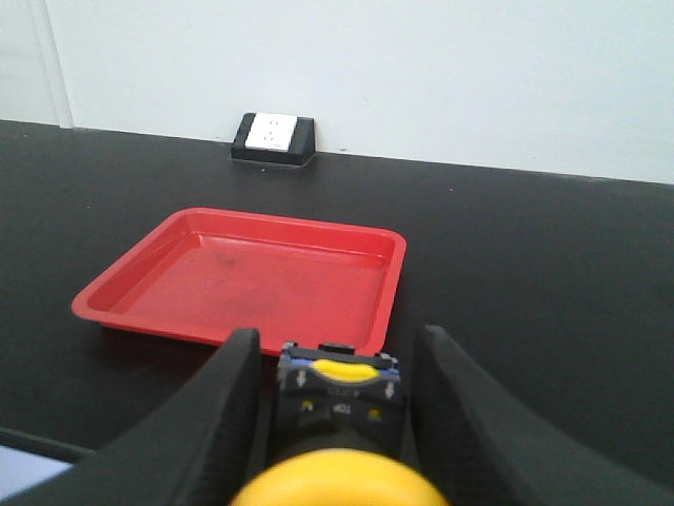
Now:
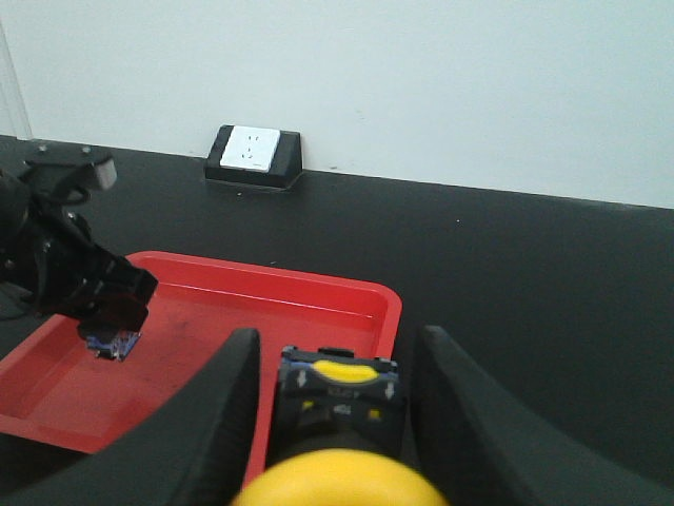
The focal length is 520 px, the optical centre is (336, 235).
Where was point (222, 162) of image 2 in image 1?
[247, 144]
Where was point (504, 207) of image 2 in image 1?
[490, 179]
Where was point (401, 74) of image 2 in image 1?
[402, 67]
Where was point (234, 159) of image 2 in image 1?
[257, 141]
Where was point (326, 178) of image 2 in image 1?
[337, 158]
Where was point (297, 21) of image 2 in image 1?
[312, 22]
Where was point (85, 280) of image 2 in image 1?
moved
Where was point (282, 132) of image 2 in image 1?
[299, 118]
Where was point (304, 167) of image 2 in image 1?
[317, 149]
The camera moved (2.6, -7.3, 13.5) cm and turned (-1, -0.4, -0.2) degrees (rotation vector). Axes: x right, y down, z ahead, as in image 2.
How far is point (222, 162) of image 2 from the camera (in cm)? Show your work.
Same point in image 1: (247, 144)
Lens distortion: small
Without the rotation = (247, 144) rotated by (1, 0.4, 0.2) degrees = (251, 134)
Parallax in x = 251 − 222 = 29 px
Pixels from centre = 251 − 336 = -85 px
Depth = (focal length × move right − pixels from centre × move ahead) ÷ parallax = (520 × 2.6 − (-85) × 13.5) ÷ 29 = (1352 − (-1147.5)) ÷ 29 = 2499.5 ÷ 29 = 86.2 cm
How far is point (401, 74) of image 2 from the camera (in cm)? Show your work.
Same point in image 1: (402, 67)
Lens distortion: small
Without the rotation = (402, 67) rotated by (1, 0.4, 0.2) degrees = (407, 57)
Parallax in y = 57 − 74 = -17 px
Pixels from centre = 57 − 235 = -178 px
Depth = (focal length × move down − pixels from centre × move ahead) ÷ parallax = (520 × (-7.3) − (-178) × 13.5) ÷ (-17) = (-3796 − (-2403)) ÷ (-17) = -1393 ÷ (-17) = 81.9 cm
